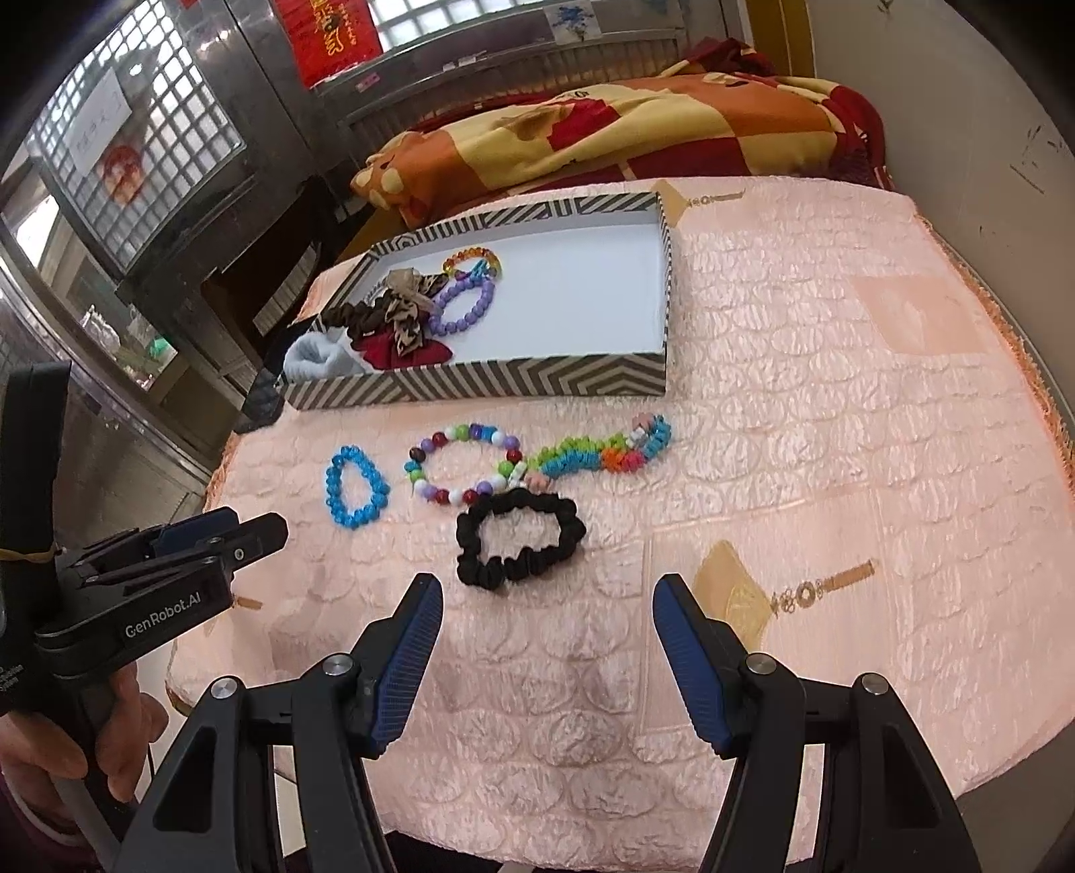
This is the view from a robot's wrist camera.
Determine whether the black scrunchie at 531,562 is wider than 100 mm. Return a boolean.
false
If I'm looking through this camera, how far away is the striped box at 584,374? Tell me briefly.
Roughly 231 mm from the viewpoint.
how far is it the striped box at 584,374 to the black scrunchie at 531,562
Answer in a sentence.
My estimate is 109 mm.
